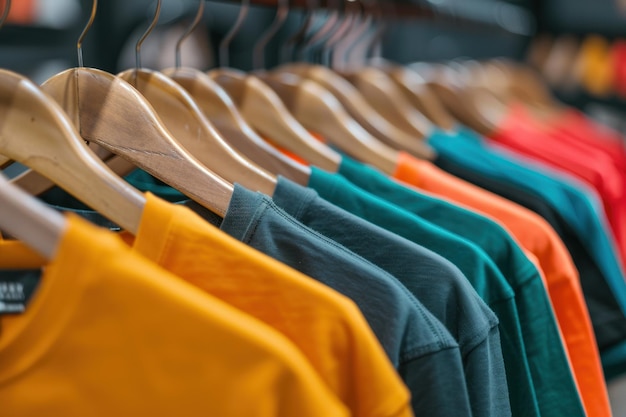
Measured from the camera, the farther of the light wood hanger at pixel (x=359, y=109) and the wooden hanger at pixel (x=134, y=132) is the light wood hanger.
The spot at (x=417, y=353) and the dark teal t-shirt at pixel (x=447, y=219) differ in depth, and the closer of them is the spot at (x=417, y=353).
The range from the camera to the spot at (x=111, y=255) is 57 centimetres.
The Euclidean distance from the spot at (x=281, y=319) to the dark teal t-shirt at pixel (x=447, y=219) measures 22 centimetres.
